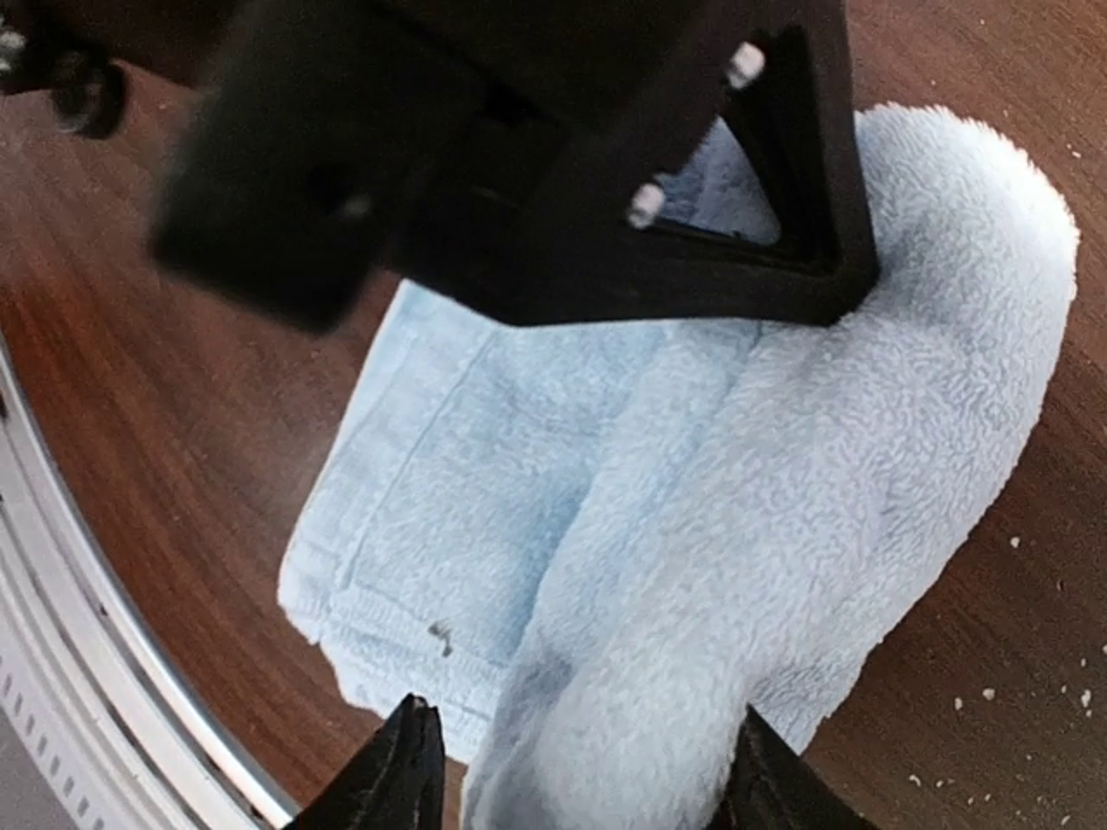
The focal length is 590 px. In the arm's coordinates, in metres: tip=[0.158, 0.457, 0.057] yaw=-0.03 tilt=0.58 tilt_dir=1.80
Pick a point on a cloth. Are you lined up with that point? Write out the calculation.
Cloth: at (594, 536)
Going straight down, the gripper lands at: (571, 725)
Error right in the picture ≈ 0.003 m
Error up in the picture ≈ 0.033 m
Picture right, in the arm's axes = (cos(yaw), sin(yaw)) = (cos(-0.03), sin(-0.03)) = (1.000, -0.030)
Picture up, in the arm's axes = (-sin(yaw), cos(yaw)) = (0.030, 1.000)
Move = error right × picture right + error up × picture up = 0.003 × (1.000, -0.030) + 0.033 × (0.030, 1.000) = (0.004, 0.033) m
Target = tip + move = (0.158, 0.457) + (0.004, 0.033) = (0.162, 0.490) m
Length of the move = √(0.004² + 0.033²) = 0.033 m
Lined up (within 0.02 m)? 0.033 ≥ 0.02, so no
